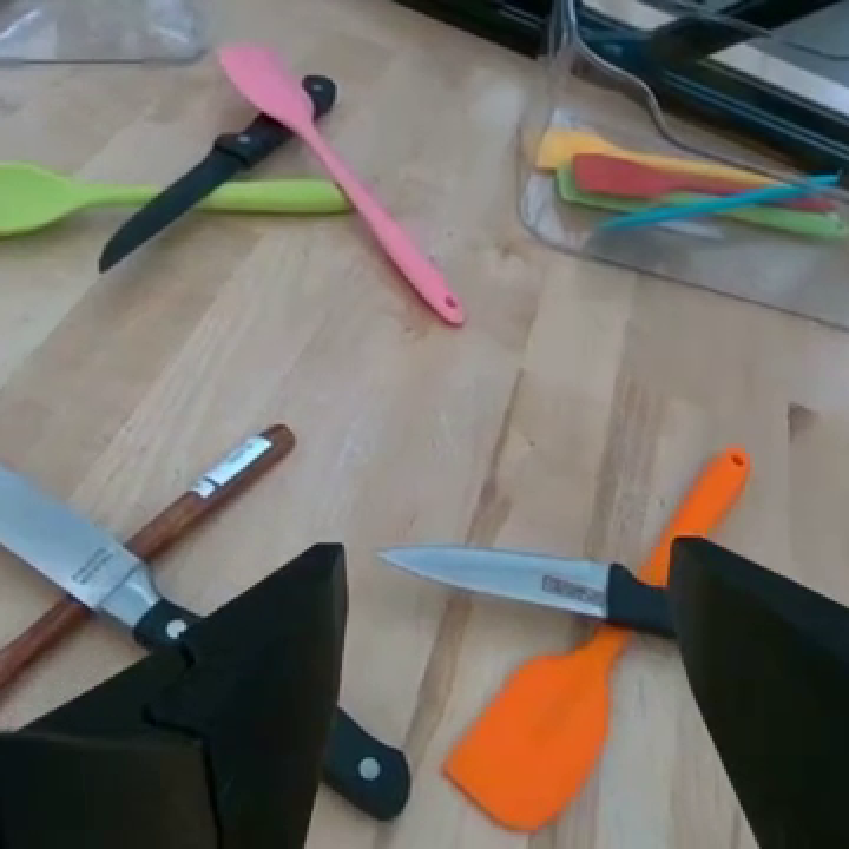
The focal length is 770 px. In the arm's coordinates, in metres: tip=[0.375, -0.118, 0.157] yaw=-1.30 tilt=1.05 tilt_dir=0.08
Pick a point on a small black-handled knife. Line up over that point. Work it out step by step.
Small black-handled knife: at (531, 581)
Spot straight below the gripper: (307, 808)
Gap right in the image ≈ 0.070 m
Gap up in the image ≈ 0.077 m
Image right, in the arm's axes = (cos(yaw), sin(yaw)) = (cos(-1.30), sin(-1.30)) = (0.267, -0.964)
Image up, in the arm's axes = (-sin(yaw), cos(yaw)) = (0.964, 0.267)
Move = gap right × image right + gap up × image up = 0.070 × (0.267, -0.964) + 0.077 × (0.964, 0.267) = (0.093, -0.047) m
Goal = tip + move = (0.375, -0.118) + (0.093, -0.047) = (0.468, -0.165) m
Length of the move = √(0.093² + (-0.047)²) = 0.104 m
Lined up already (within 0.02 m)? 0.104 ≥ 0.02, so no
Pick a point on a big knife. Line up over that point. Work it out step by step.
Big knife: at (24, 520)
Spot straight below the gripper: (307, 808)
Gap right in the image ≈ -0.100 m
Gap up in the image ≈ 0.076 m
Image right, in the arm's axes = (cos(yaw), sin(yaw)) = (cos(-1.30), sin(-1.30)) = (0.267, -0.964)
Image up, in the arm's axes = (-sin(yaw), cos(yaw)) = (0.964, 0.267)
Move = gap right × image right + gap up × image up = -0.100 × (0.267, -0.964) + 0.076 × (0.964, 0.267) = (0.047, 0.117) m
Goal = tip + move = (0.375, -0.118) + (0.047, 0.117) = (0.422, -0.001) m
Length of the move = √(0.047² + 0.117²) = 0.126 m
Lined up already (within 0.02 m)? 0.126 ≥ 0.02, so no
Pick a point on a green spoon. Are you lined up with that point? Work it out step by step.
Green spoon: at (45, 199)
Spot straight below the gripper: (307, 808)
Gap right in the image ≈ -0.140 m
Gap up in the image ≈ 0.234 m
Image right, in the arm's axes = (cos(yaw), sin(yaw)) = (cos(-1.30), sin(-1.30)) = (0.267, -0.964)
Image up, in the arm's axes = (-sin(yaw), cos(yaw)) = (0.964, 0.267)
Move = gap right × image right + gap up × image up = -0.140 × (0.267, -0.964) + 0.234 × (0.964, 0.267) = (0.188, 0.197) m
Goal = tip + move = (0.375, -0.118) + (0.188, 0.197) = (0.563, 0.079) m
Length of the move = √(0.188² + 0.197²) = 0.272 m
Lined up (within 0.02 m)? 0.272 ≥ 0.02, so no
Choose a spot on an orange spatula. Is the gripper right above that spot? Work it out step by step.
Orange spatula: at (578, 706)
Spot straight below the gripper: (307, 808)
Gap right in the image ≈ 0.089 m
Gap up in the image ≈ 0.037 m
Image right, in the arm's axes = (cos(yaw), sin(yaw)) = (cos(-1.30), sin(-1.30)) = (0.267, -0.964)
Image up, in the arm's axes = (-sin(yaw), cos(yaw)) = (0.964, 0.267)
Move = gap right × image right + gap up × image up = 0.089 × (0.267, -0.964) + 0.037 × (0.964, 0.267) = (0.059, -0.076) m
Goal = tip + move = (0.375, -0.118) + (0.059, -0.076) = (0.434, -0.194) m
Length of the move = √(0.059² + (-0.076)²) = 0.096 m
Lined up (within 0.02 m)? 0.096 ≥ 0.02, so no
